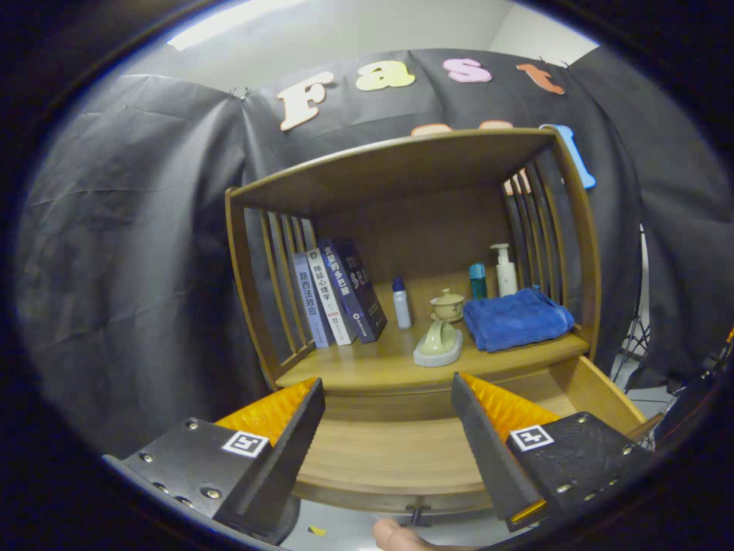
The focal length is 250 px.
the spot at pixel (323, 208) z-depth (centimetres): 61.8
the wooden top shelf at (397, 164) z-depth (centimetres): 39.9
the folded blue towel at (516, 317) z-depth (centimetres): 36.1
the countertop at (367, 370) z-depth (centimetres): 39.8
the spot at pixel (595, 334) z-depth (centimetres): 24.6
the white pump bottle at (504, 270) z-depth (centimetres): 52.7
